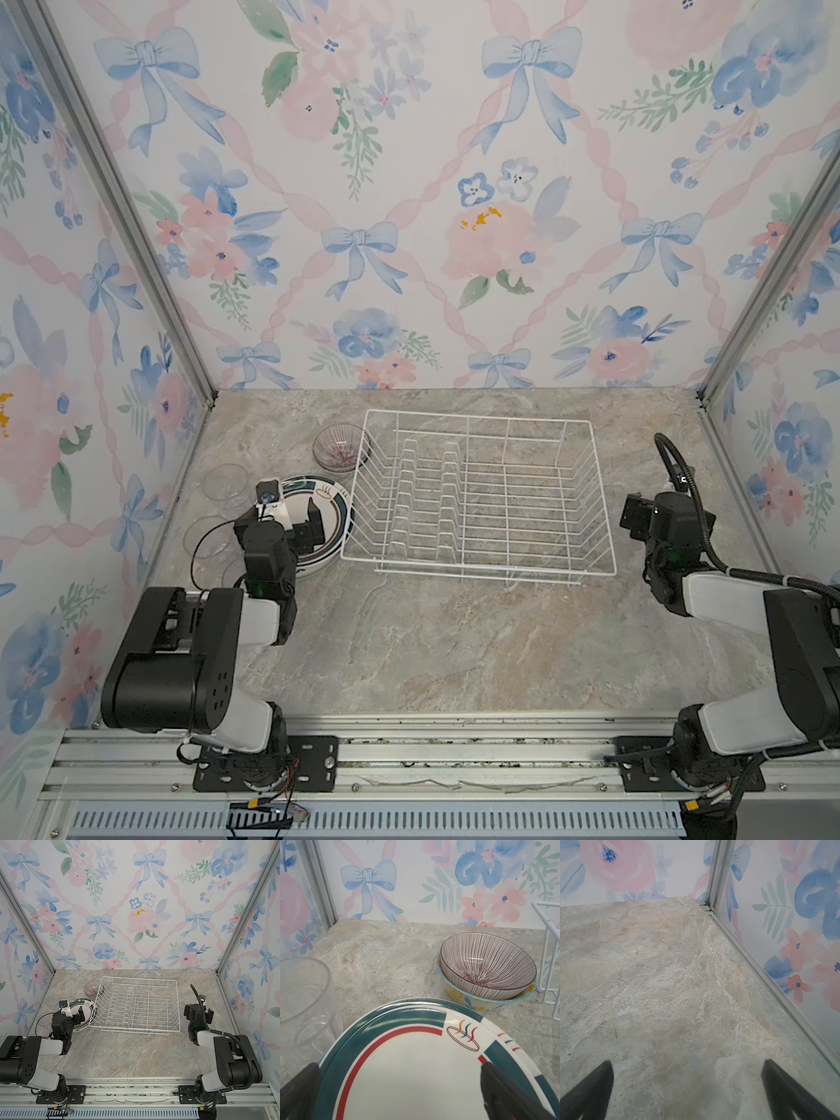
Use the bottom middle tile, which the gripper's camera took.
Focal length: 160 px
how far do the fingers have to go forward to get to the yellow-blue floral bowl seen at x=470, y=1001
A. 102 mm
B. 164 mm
A.
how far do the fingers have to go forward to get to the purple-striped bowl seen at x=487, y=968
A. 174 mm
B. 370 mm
A.
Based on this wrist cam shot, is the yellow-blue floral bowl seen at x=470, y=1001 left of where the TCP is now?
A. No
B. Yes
A.
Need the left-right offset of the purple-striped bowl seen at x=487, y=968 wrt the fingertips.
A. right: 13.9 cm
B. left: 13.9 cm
A.
